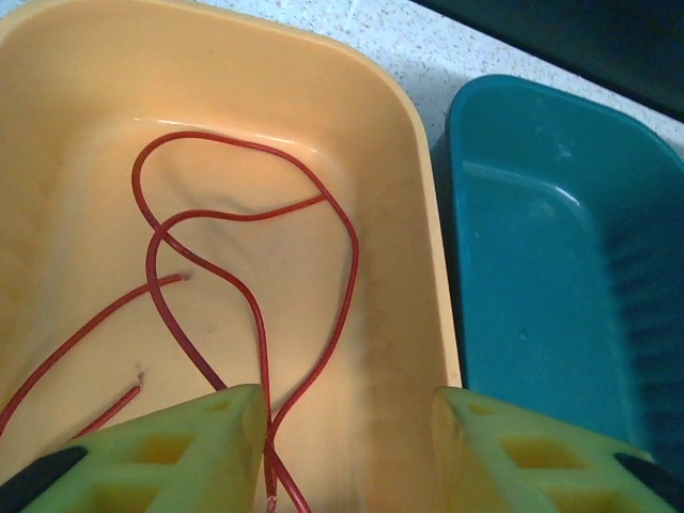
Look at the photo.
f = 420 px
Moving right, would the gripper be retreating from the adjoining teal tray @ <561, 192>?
no
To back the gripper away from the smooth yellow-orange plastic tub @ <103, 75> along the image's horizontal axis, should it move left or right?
right
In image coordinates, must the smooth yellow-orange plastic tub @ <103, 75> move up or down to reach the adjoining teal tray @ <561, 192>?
down
